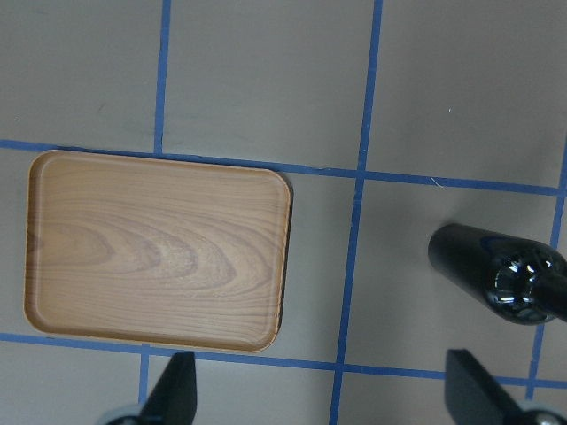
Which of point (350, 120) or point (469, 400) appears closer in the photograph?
point (469, 400)

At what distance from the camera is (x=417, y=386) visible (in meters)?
0.517

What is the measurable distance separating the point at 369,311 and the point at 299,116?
25.3 centimetres

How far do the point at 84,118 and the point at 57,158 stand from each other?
2.32 inches

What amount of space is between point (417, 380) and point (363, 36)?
0.424m

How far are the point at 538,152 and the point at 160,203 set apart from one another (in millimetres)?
456

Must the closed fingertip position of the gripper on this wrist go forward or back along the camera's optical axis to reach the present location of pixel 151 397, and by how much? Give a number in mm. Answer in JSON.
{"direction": "back", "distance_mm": 43}

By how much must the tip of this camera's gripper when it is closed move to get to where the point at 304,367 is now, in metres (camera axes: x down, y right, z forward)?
(0.134, 0.011, 0.354)

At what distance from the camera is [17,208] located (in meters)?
0.496

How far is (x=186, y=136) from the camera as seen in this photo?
489 mm

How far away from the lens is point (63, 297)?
1.656ft

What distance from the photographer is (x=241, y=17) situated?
1.562ft

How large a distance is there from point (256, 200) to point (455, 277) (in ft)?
0.773

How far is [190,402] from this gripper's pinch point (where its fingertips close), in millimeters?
49

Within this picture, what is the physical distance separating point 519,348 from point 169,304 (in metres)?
0.439

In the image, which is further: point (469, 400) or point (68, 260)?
point (68, 260)

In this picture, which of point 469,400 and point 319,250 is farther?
point 319,250

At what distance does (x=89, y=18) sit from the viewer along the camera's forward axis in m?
0.477

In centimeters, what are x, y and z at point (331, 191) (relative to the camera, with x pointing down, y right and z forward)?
(-2.7, 5.5, 49.4)

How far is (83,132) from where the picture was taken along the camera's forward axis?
1.603 feet

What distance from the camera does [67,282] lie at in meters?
0.503

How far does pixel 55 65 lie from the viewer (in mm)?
482

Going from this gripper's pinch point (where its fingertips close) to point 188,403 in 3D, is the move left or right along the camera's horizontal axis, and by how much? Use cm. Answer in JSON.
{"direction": "left", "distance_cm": 4.5}

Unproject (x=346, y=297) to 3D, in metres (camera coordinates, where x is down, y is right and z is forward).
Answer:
(0.102, 0.075, 0.507)

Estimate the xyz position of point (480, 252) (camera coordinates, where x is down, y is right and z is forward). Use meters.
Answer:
(0.035, 0.178, 0.376)
